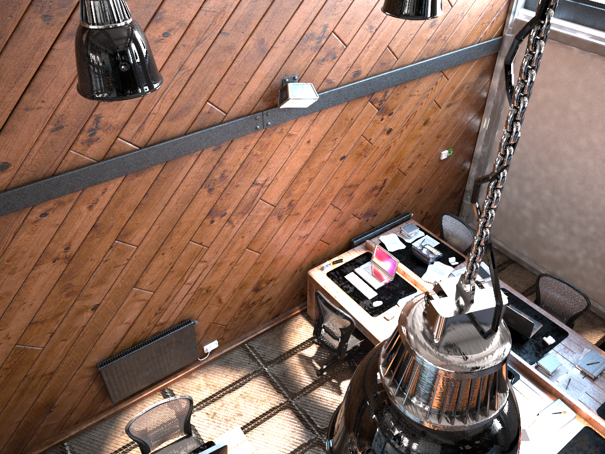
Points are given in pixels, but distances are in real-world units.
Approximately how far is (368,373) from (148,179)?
11.9 feet

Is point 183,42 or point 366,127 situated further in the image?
point 366,127

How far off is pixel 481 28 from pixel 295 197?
2.89 m

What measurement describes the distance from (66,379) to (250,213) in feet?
7.69

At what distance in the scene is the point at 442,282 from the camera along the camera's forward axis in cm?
94

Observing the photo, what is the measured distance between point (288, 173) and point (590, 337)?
423 centimetres

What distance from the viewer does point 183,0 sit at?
12.3ft

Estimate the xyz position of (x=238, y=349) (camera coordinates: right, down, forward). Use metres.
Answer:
(-0.75, 1.44, 6.20)

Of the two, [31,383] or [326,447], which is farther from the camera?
[31,383]

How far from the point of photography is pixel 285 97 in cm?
455

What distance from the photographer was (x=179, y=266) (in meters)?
5.06

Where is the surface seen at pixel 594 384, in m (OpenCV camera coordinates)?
(2.77, 1.50, 4.98)

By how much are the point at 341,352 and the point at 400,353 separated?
4.71 meters

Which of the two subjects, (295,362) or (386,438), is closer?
(386,438)

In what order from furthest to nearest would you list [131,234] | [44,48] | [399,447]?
[131,234], [44,48], [399,447]

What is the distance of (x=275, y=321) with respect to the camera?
6423mm

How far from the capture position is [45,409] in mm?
4978

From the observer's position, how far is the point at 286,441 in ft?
17.4

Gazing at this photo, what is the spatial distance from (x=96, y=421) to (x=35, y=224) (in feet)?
8.14

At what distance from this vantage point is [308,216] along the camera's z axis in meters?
5.83

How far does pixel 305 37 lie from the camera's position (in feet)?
15.0

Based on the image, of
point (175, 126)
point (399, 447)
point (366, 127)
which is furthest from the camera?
point (366, 127)

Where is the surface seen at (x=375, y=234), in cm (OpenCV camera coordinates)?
(93, 10, 668)
